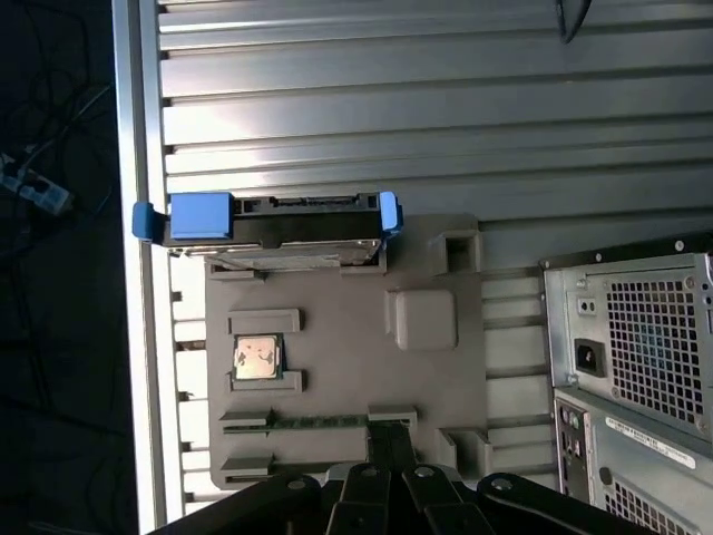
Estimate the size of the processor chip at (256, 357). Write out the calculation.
Real size: about 3.5 cm
Edge pixels: (234, 357), (280, 357)
Size in pixels = 280 - 234 = 46 px
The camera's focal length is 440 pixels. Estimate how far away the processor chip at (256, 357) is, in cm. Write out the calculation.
Depth = focal length * real size / size in pixels = 440 * 3.5 / 46 = 33.5 cm
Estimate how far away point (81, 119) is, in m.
1.163
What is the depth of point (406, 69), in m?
0.362
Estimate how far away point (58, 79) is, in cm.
116.5
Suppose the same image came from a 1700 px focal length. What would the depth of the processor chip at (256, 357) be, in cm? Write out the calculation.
Depth = focal length * real size / size in pixels = 1700 * 3.5 / 46 = 129.3 cm
